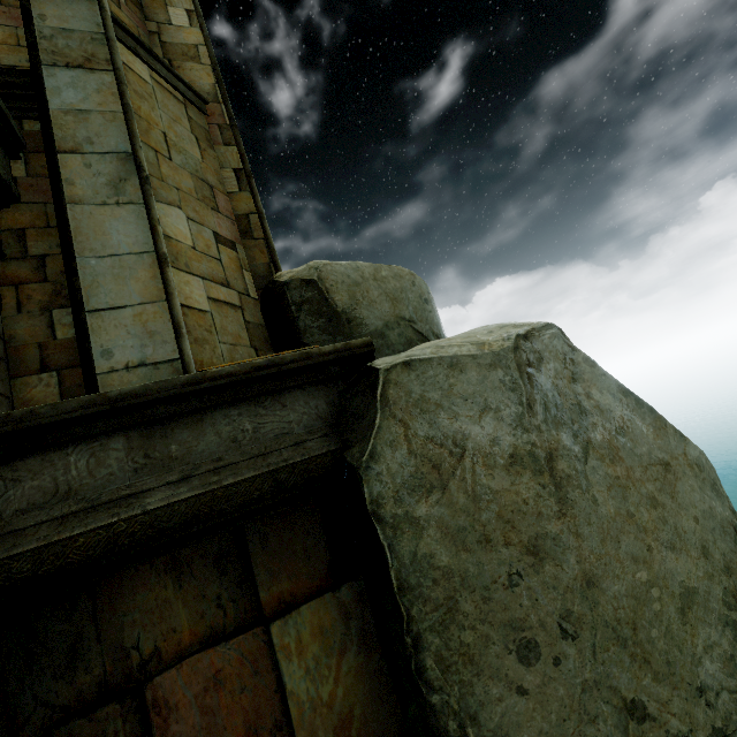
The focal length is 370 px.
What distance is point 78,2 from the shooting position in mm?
4109

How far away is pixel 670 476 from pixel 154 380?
15.6 ft

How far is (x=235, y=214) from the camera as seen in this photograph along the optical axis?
5320 mm

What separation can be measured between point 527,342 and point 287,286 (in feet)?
8.91

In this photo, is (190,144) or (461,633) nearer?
(461,633)

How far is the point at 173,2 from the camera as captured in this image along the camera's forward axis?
6.22 meters

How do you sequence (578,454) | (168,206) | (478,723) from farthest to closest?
(168,206), (578,454), (478,723)

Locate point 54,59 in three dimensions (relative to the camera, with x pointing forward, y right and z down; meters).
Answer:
(3.80, -3.23, -3.19)

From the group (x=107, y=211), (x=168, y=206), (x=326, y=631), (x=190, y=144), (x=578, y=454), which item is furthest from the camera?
(x=190, y=144)

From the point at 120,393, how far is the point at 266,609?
1984 mm

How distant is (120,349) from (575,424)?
4033 millimetres

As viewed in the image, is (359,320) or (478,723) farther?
(359,320)

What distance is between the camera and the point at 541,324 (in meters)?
3.72

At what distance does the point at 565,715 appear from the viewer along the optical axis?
251 cm

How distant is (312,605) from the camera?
9.46ft

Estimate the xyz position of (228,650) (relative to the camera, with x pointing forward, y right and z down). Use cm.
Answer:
(263, -100, 201)

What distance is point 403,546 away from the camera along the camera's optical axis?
2.73 meters

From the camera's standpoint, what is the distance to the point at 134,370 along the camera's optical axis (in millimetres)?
3117

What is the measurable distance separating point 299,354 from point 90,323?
177 centimetres

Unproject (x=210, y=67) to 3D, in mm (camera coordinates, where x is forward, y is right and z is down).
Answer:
(6031, -2592, -4929)

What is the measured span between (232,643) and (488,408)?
261cm

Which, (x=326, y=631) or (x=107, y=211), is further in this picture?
(x=107, y=211)

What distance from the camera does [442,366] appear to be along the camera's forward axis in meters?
3.12
